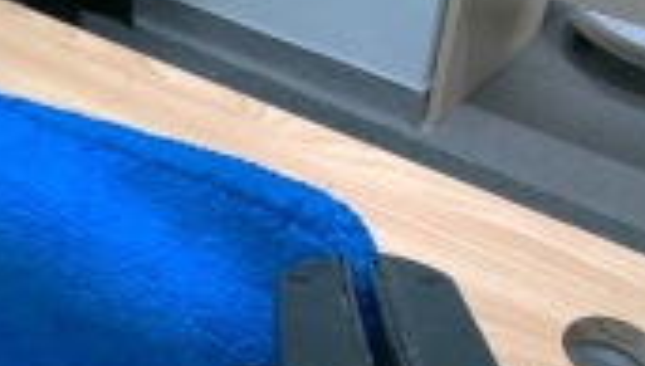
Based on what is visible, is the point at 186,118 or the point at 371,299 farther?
the point at 186,118

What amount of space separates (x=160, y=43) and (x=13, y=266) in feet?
6.029

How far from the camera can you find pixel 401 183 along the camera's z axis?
486 mm

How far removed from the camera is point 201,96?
0.546m

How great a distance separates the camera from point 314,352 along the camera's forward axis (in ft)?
0.272

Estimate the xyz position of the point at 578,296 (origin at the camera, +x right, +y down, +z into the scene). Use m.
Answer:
(0.130, 0.058, 0.418)

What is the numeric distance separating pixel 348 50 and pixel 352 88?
0.078 metres

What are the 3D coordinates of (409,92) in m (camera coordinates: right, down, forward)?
(0.171, -0.178, 1.681)

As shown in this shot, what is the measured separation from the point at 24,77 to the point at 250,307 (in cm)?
47.6

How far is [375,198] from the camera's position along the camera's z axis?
47.1cm

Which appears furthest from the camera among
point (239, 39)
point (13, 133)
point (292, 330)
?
point (239, 39)

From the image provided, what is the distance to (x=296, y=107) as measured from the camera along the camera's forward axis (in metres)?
1.701

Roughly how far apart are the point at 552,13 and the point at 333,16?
751mm

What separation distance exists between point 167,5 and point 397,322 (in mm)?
1913

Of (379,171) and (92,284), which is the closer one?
(92,284)

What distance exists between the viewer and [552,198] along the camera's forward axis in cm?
152.2

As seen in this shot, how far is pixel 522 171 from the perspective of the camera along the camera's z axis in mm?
1584

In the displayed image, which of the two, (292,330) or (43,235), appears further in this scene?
(43,235)

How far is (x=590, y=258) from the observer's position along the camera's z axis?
444 millimetres

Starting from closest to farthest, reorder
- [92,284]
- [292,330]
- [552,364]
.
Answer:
[292,330], [92,284], [552,364]

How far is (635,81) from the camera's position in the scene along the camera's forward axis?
6.357 feet

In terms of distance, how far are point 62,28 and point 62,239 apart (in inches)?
20.65

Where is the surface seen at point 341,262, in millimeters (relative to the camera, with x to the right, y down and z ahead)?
(2, 11, 112)
